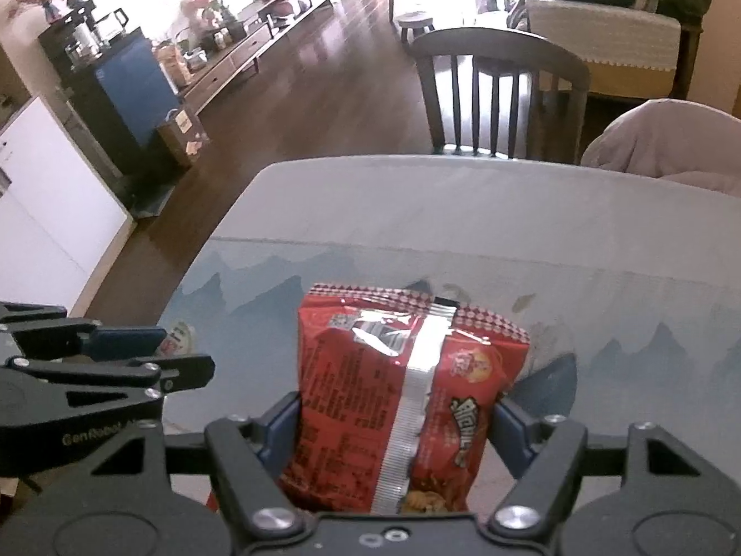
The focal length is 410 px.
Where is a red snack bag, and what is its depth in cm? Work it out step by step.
Pixel: (401, 375)
Edges: (301, 394), (490, 414)
Size in pixels = √((490 - 301)² + (414 - 394)²) = 190 px
Actual size ≈ 5.6 cm
Distance from the camera = focal length × actual size / size in pixels = 410 × 5.6 / 190 = 12.1 cm
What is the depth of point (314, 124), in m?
2.122
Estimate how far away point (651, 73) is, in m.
1.326
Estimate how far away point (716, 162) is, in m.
0.480
